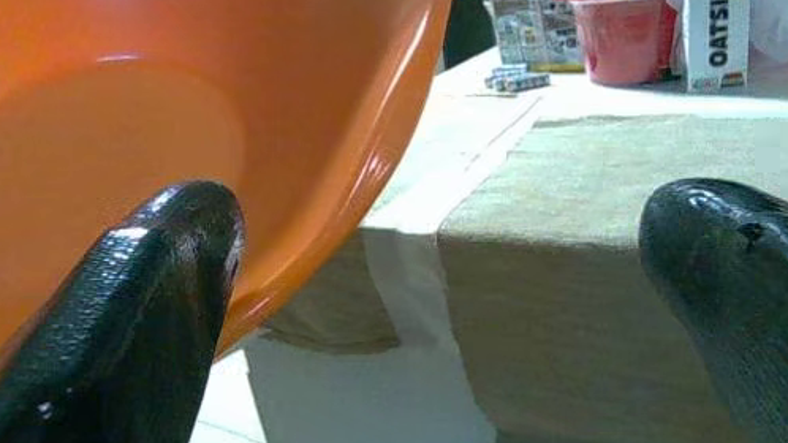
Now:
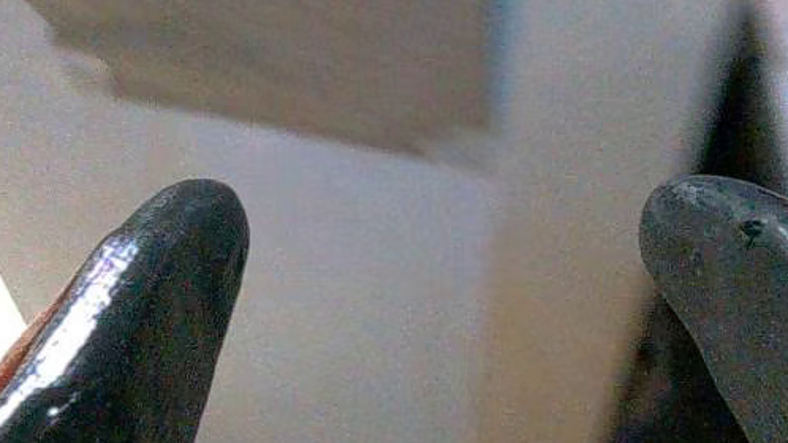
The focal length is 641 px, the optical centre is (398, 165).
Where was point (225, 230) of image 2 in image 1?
on the gripper
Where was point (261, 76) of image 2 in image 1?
out of view
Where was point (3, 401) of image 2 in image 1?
on the gripper
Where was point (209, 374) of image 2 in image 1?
on the gripper
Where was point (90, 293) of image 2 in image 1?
on the gripper
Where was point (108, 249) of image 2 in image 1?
on the gripper
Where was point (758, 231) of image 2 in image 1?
on the gripper
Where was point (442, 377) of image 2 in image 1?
out of view
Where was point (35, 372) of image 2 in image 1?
on the gripper
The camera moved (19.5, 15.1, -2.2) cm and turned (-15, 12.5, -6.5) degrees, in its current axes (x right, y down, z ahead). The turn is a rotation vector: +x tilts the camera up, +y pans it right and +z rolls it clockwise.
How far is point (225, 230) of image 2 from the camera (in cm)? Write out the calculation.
In image 1: it moves with the camera, so can't triangulate
Estimated depth ~ 9.3 cm
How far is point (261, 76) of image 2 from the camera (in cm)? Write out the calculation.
In image 1: out of view, so can't triangulate
Estimated depth ~ 38.9 cm
